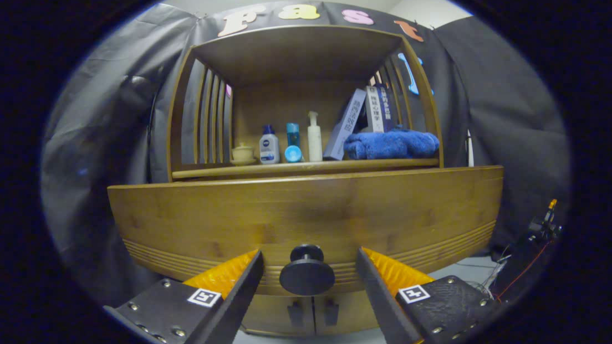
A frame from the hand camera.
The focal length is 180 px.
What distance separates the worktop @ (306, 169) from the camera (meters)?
0.290 m
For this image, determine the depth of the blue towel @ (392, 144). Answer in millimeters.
288 mm
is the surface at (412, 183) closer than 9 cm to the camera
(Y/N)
N
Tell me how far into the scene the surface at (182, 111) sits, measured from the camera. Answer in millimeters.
322 mm
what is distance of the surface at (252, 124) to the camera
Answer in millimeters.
640 mm
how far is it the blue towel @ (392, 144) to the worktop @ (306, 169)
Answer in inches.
6.2 in
